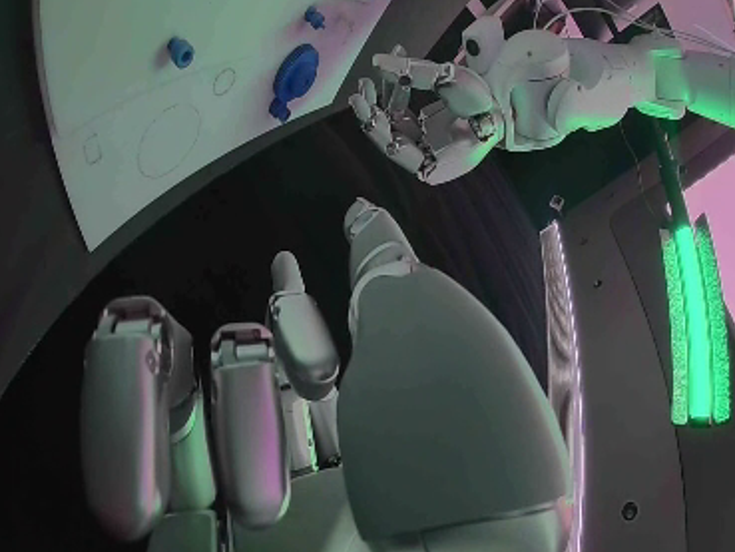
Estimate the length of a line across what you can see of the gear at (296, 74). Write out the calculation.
Physical size ≈ 5.2 cm
Opposite edges: (286, 95), (310, 47)
Size in pixels = √((310 - 286)² + (95 - 47)²) = 54 px
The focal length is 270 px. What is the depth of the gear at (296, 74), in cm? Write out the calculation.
Distance = focal length × physical size / size in pixels = 270 × 5.2 / 54 = 26.0 cm
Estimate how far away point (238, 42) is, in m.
0.167
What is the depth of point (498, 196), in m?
2.077
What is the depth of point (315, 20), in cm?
19.9
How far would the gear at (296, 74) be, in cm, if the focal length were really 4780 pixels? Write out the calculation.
Distance = focal length × physical size / size in pixels = 4780 × 5.2 / 54 = 460.3 cm
